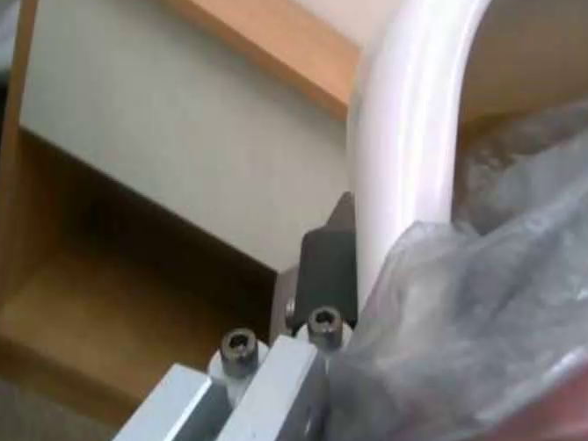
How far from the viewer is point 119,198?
2.577ft

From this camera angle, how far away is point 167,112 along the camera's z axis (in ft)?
1.37

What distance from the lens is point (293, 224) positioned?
1.464ft

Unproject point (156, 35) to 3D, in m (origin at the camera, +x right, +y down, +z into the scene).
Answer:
(-0.122, -0.125, 0.394)

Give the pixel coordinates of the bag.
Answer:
[576, 248]

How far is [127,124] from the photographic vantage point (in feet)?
1.40

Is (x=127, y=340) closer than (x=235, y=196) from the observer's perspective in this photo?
No

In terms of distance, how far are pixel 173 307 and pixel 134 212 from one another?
17.7cm

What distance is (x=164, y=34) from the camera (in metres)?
0.39

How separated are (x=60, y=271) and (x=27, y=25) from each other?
0.31m

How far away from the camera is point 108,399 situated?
22.22 inches

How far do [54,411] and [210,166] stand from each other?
341 millimetres

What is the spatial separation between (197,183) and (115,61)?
0.363ft

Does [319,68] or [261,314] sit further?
[261,314]

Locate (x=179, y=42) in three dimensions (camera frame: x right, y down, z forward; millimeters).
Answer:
(-102, -120, 393)

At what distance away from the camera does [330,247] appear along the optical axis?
123 mm

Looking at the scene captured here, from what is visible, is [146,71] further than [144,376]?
No

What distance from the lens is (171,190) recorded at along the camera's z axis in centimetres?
44.5
